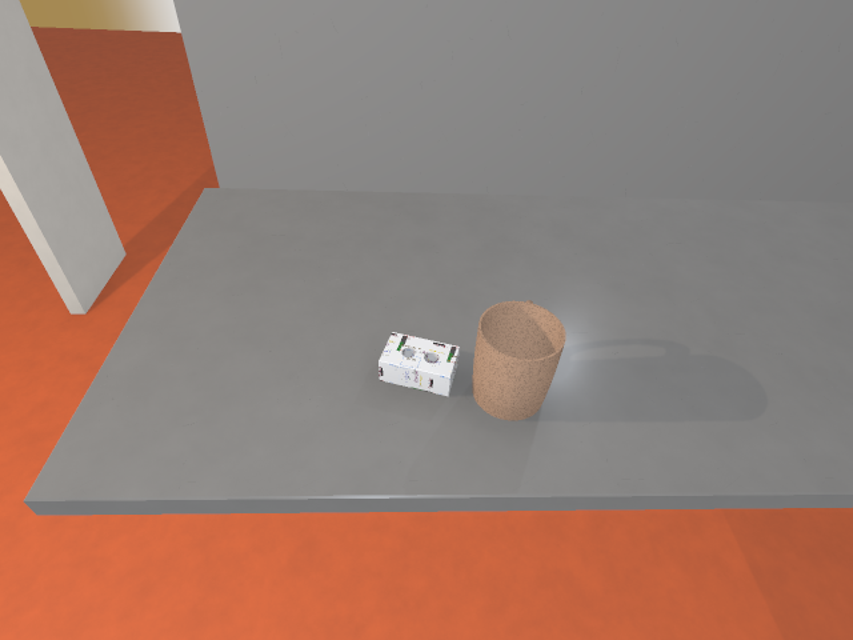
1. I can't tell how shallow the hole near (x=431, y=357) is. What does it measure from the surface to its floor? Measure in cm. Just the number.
1.2
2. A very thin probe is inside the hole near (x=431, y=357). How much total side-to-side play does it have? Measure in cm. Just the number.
1.6
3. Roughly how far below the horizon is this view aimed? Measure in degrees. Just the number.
42
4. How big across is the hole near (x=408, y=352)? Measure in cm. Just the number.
1.5
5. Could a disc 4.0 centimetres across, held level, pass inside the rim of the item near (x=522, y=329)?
Yes
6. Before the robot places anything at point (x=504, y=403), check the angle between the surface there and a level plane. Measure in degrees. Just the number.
87
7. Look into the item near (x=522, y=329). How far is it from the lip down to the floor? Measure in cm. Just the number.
9.2
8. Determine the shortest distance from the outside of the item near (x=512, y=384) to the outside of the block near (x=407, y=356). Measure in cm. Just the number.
2.0
